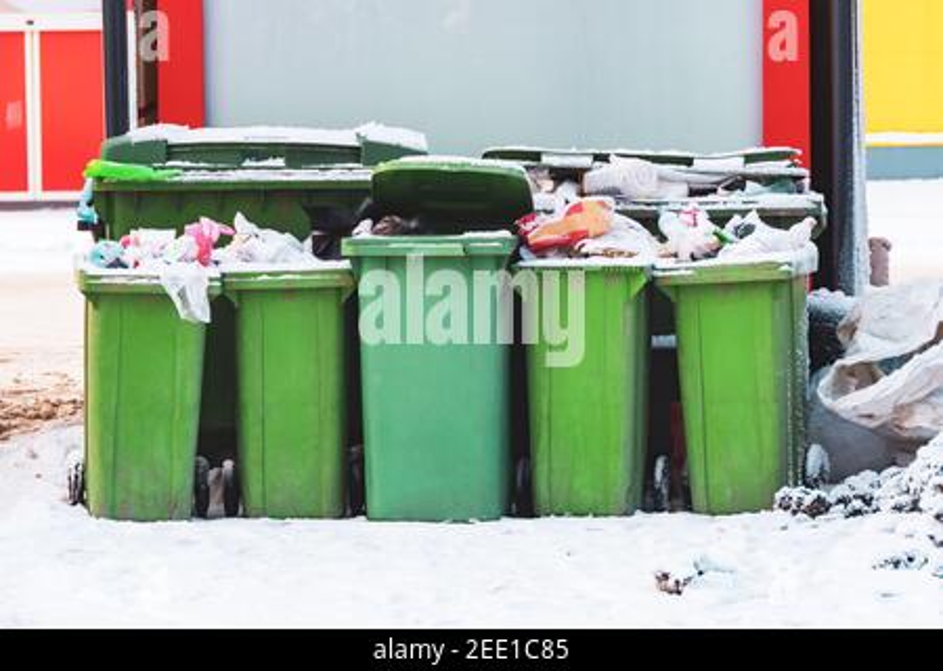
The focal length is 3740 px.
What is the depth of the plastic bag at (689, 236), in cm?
1227.0
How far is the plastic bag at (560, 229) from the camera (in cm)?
1213.3
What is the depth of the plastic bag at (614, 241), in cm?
1218.0
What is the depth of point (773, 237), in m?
12.211
